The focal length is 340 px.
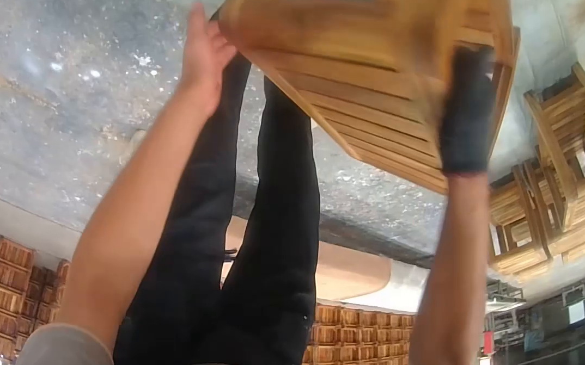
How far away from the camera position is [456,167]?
29.9 centimetres

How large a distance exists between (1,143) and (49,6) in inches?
43.51

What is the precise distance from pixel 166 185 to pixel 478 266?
1.144ft

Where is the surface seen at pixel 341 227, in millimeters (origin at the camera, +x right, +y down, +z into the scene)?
(312, 284, 2083)

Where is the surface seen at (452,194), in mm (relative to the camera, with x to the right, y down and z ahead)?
(162, 15, 310)

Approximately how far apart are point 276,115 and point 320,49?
0.301 metres

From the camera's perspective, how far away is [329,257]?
5.494 ft

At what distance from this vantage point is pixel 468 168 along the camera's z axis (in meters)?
0.294

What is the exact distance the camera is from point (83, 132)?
1.214m

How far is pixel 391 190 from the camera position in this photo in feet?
5.440

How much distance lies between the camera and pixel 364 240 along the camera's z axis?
2252mm

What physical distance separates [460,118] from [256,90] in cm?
87.0

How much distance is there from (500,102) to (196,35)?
2.031 ft

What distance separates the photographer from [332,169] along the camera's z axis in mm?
1489

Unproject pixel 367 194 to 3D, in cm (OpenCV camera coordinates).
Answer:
(38.2, 6.3, 168.8)

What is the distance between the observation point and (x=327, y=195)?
67.00 inches

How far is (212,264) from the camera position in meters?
0.444
